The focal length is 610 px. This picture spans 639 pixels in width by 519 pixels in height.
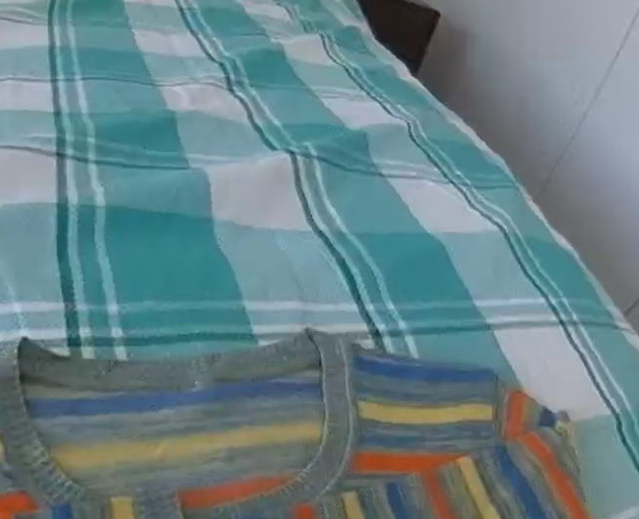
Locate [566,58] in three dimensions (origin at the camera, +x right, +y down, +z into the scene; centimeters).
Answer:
(63.0, -51.0, 136.7)

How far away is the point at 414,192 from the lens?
0.510m

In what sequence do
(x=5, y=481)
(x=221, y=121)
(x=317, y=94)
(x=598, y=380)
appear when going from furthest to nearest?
(x=317, y=94)
(x=221, y=121)
(x=598, y=380)
(x=5, y=481)

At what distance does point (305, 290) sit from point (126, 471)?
165 millimetres

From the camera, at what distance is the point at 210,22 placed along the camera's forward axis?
0.754 meters

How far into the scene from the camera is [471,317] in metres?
0.406

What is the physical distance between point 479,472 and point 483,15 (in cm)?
161.0

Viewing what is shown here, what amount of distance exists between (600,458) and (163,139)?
1.244ft

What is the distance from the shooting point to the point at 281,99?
59.7cm

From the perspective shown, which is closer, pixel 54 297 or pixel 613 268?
pixel 54 297

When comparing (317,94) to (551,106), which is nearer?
(317,94)

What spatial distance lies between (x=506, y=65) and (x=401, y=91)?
3.184 feet

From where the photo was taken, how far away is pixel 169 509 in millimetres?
231

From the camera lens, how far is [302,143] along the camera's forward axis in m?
0.511

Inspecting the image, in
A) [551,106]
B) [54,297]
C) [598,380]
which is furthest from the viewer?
[551,106]

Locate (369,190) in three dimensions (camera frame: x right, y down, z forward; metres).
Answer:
(0.041, -0.055, 0.484)

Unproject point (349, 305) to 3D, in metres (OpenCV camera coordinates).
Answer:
(0.018, 0.028, 0.370)

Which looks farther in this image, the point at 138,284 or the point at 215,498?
the point at 138,284

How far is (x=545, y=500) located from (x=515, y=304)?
16.5 centimetres

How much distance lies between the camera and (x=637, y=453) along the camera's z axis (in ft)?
1.228

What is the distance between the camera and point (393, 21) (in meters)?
1.470

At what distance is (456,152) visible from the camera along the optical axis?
2.061 feet

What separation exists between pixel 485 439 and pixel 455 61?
63.49 inches
